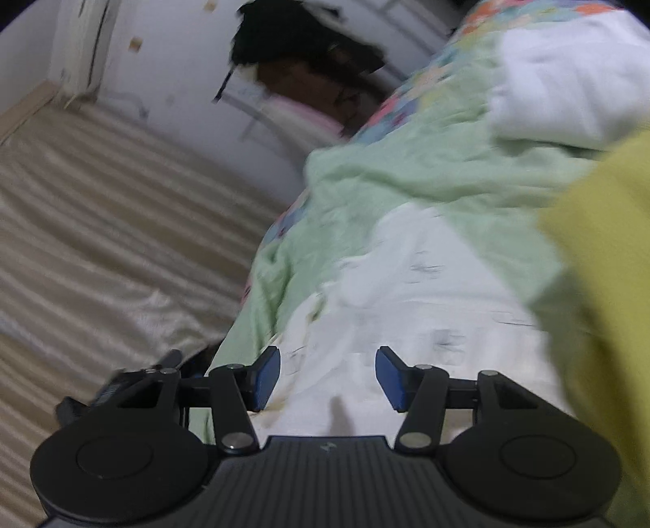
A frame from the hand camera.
From the camera, how far is the point at x=246, y=67 (centimeters)? Digits only. 94.0
Straight-line distance, the point at x=263, y=168 to the point at x=246, y=67 (centimeters)? Digits only. 78.1
I need to know which is nearer the camera, the point at x=263, y=168 or the point at x=568, y=138. point at x=568, y=138
Quick one: the point at x=537, y=179 nearer the lens than the point at x=243, y=124? Answer yes or no. Yes
What's the distance from my viewpoint to the point at x=245, y=265 (centimeters)? Digits only. 157.5
What distance separates the point at x=243, y=311 from the camera (centimeters)? Digits only. 89.4
